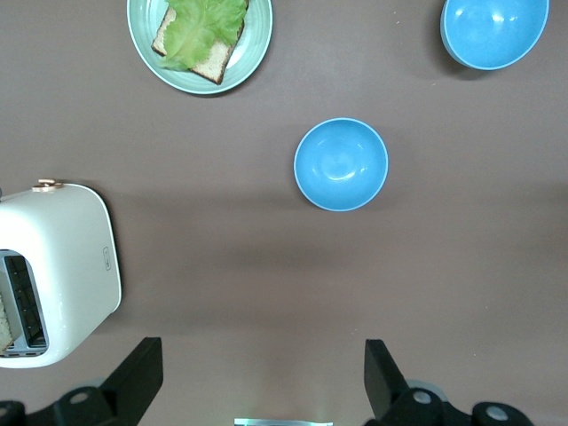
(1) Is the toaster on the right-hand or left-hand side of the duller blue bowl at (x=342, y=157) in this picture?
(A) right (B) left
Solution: B
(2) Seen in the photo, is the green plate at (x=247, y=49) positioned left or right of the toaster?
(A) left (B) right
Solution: B
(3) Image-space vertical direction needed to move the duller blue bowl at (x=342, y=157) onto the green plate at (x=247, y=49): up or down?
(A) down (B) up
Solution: B
